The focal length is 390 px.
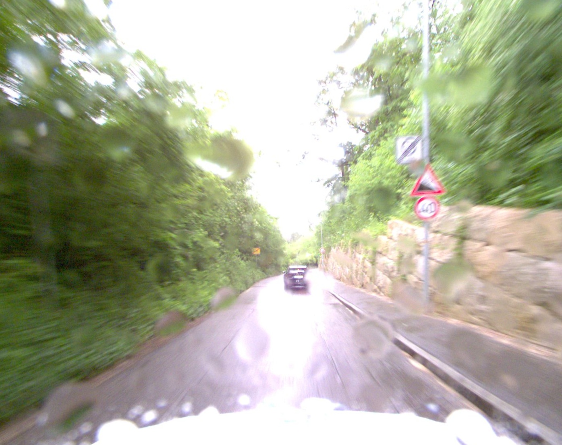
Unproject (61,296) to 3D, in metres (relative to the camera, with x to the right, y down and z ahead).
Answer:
(-3.44, 1.16, 6.16)

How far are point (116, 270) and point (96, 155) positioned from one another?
3.09 metres

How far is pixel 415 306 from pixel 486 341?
485 centimetres

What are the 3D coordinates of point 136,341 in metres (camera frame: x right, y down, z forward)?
(-2.69, 2.19, 7.18)

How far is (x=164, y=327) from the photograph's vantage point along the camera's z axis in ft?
28.8

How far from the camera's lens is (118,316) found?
24.4ft

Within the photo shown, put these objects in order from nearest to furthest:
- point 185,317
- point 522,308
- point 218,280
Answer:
point 522,308
point 185,317
point 218,280

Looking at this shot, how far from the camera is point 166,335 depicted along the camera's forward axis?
27.4ft

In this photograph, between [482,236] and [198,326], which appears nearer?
[482,236]

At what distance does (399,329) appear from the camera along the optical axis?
7.68 meters

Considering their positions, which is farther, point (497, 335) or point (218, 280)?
point (218, 280)

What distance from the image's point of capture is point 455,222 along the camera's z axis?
8.79 meters

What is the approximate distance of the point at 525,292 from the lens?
19.5 ft

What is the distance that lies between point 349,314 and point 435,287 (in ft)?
10.3

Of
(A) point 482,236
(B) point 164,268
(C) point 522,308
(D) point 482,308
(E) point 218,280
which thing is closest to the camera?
(C) point 522,308

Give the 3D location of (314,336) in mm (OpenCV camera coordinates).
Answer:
(737, 2462, 8290)

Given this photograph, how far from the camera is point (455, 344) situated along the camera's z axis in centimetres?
591

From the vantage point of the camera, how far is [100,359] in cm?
550

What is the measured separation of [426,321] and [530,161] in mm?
4038

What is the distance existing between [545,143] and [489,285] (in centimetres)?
256

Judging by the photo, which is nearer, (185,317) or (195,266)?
(185,317)

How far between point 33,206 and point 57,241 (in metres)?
1.67

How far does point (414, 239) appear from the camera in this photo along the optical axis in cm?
1185
